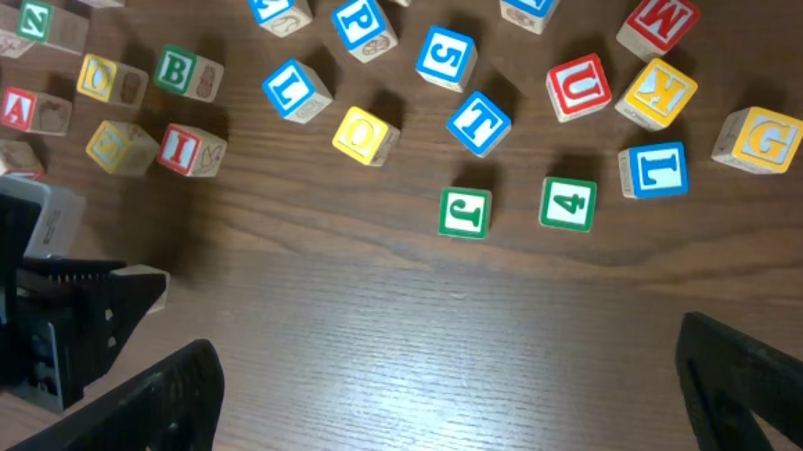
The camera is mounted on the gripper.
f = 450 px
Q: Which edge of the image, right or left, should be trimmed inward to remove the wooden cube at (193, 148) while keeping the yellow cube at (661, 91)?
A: left
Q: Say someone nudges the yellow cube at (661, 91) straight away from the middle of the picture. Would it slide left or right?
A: right
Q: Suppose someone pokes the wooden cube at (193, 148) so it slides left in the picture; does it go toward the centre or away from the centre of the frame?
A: away from the centre
